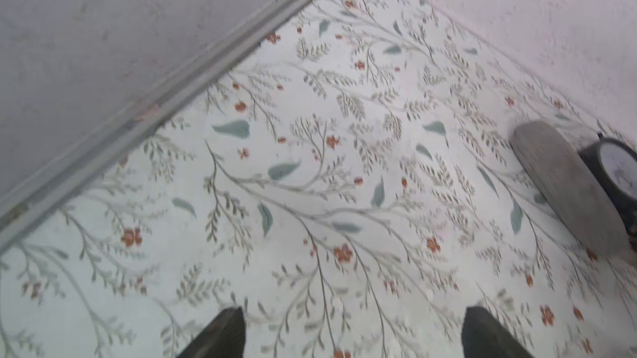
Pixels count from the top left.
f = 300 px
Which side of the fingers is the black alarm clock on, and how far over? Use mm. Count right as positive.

316

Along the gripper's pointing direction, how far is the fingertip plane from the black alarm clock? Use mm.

260

